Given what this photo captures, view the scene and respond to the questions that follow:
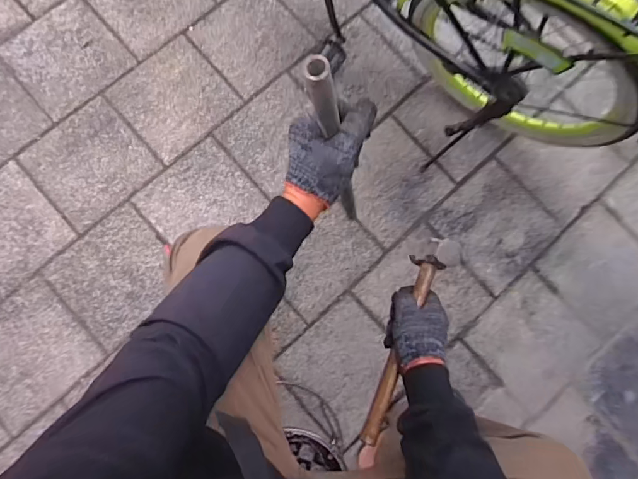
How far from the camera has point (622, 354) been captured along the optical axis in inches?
43.06

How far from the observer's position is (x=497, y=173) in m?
1.108

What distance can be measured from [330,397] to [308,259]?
308 mm

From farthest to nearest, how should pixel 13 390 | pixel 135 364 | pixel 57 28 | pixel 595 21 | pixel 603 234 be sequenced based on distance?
1. pixel 603 234
2. pixel 57 28
3. pixel 13 390
4. pixel 595 21
5. pixel 135 364

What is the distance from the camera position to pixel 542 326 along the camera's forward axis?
3.510ft

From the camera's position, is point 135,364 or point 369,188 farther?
point 369,188

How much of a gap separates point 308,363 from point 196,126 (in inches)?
24.25

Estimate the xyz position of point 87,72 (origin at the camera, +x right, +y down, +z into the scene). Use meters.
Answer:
(-0.567, -0.407, 1.021)

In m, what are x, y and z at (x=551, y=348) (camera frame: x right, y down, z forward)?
(0.533, 0.249, 1.062)

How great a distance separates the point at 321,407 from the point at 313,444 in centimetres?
26.8

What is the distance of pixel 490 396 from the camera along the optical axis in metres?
1.049

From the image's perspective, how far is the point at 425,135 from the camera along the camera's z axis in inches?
43.27

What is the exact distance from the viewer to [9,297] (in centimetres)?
93.1

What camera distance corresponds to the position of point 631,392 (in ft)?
3.579

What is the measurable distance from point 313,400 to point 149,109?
2.559 ft

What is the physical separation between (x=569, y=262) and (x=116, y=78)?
3.884ft

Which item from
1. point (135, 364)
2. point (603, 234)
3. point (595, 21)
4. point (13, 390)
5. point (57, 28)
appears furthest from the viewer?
point (603, 234)

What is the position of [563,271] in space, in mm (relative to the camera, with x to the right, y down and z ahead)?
(581, 76, 1095)

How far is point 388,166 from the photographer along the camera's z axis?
1.066 m

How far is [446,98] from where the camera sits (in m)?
1.128

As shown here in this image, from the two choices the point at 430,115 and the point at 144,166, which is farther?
the point at 430,115

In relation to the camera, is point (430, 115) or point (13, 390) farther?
point (430, 115)

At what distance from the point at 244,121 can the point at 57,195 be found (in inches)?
18.47
